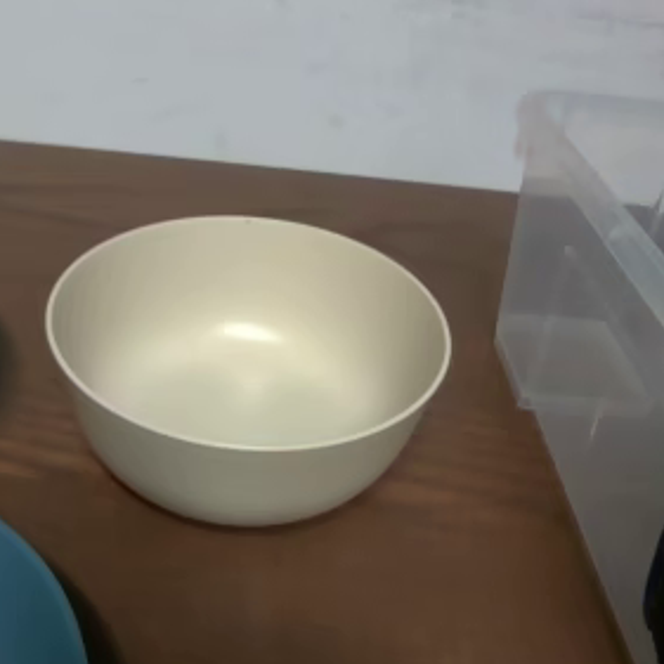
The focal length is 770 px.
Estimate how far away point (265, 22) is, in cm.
56.1
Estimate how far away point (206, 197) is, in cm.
56.3
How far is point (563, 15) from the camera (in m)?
0.54
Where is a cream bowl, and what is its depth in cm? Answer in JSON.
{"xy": [249, 339], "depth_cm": 39.9}
